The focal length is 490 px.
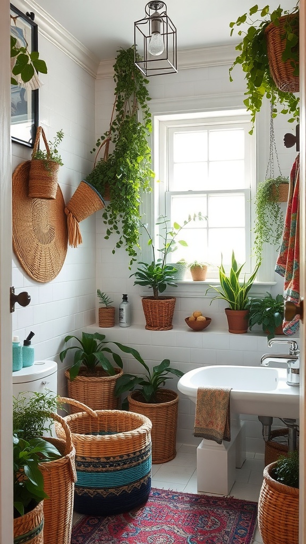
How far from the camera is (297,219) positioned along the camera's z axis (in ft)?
5.67

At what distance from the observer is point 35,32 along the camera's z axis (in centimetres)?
298

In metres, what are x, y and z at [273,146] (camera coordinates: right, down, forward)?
(0.88, -0.91, 3.56)

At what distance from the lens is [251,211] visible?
3.80 meters

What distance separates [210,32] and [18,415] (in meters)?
2.80

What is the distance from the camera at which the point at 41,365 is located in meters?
2.65

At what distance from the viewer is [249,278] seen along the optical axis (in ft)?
12.2

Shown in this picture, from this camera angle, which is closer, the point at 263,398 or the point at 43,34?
the point at 263,398

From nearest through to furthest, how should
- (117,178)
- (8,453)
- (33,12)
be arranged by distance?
(8,453)
(33,12)
(117,178)

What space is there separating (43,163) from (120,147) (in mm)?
963

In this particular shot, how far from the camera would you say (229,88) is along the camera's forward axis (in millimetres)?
3666

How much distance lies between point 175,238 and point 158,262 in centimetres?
25

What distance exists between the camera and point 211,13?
3146 millimetres

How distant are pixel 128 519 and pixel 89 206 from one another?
1988 millimetres

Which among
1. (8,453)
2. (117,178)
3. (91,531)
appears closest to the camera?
(8,453)

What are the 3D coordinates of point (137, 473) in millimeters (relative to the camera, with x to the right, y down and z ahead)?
(-79, 1048, 2549)

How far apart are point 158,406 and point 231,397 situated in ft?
2.44

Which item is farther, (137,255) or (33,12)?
(137,255)

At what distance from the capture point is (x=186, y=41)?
140 inches

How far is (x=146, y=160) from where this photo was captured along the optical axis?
374 centimetres

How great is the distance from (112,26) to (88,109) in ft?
2.30

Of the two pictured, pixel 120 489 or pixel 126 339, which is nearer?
pixel 120 489

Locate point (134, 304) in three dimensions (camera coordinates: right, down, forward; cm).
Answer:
(-15, 26, 395)
